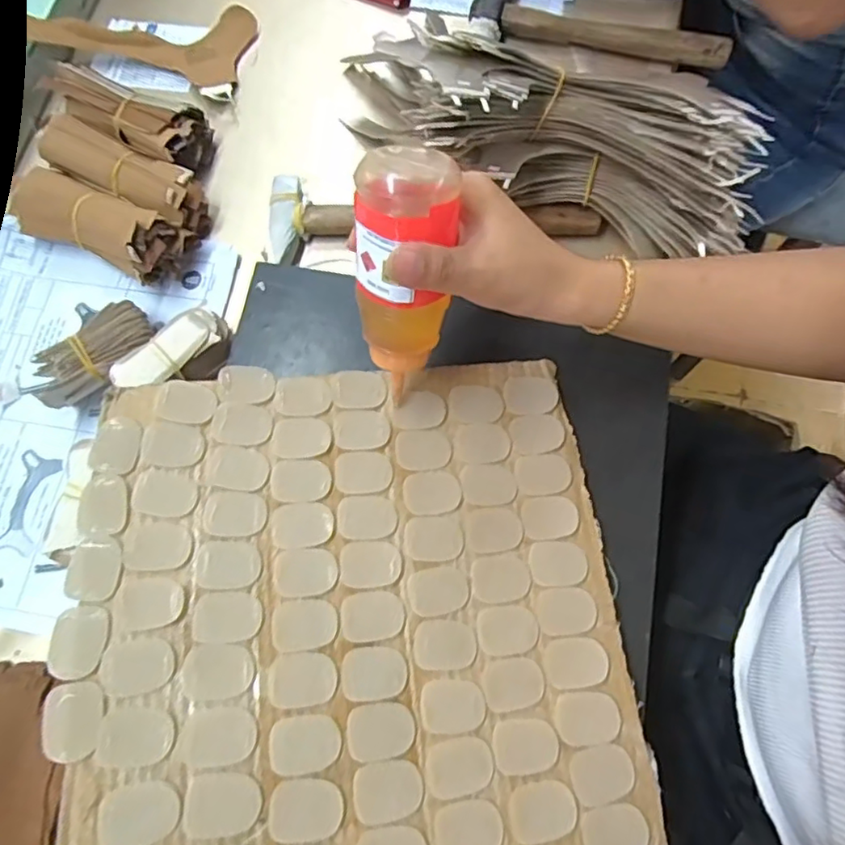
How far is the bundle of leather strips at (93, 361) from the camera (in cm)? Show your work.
Edge pixels: (34, 395), (146, 315)
Actual span: about 9.8 cm
Span in pixels = sqrt((146 - 34)^2 + (395 - 315)^2) = 138 px
Focal length: about 590 px
Depth = focal length * actual span / span in pixels = 590 * 9.8 / 138 = 41.9 cm
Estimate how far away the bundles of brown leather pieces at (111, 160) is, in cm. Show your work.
Edge pixels: (16, 179), (201, 245)
Actual span: about 15.3 cm
Span in pixels = sqrt((201 - 16)^2 + (245 - 179)^2) = 196 px
Depth = focal length * actual span / span in pixels = 590 * 15.3 / 196 = 46.1 cm
